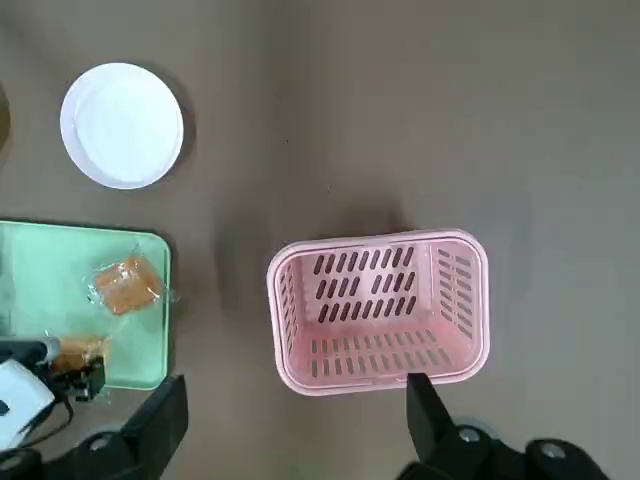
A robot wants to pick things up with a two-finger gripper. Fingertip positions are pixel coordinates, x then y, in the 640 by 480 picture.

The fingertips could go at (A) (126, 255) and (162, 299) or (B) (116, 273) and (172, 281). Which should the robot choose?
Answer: A

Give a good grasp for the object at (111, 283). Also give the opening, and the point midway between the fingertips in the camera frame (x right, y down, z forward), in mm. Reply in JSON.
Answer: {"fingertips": [[113, 261], [148, 306]], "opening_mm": 90, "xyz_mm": [-305, 68, 619]}

